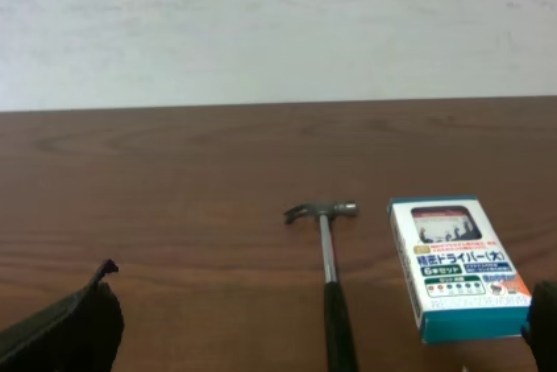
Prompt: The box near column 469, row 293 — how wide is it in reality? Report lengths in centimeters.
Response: Somewhere near 7.8 cm.

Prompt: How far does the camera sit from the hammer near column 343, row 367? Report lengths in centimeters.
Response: It's roughly 25.4 cm from the lens.

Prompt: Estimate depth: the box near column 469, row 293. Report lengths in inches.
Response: The depth is 11.2 in.

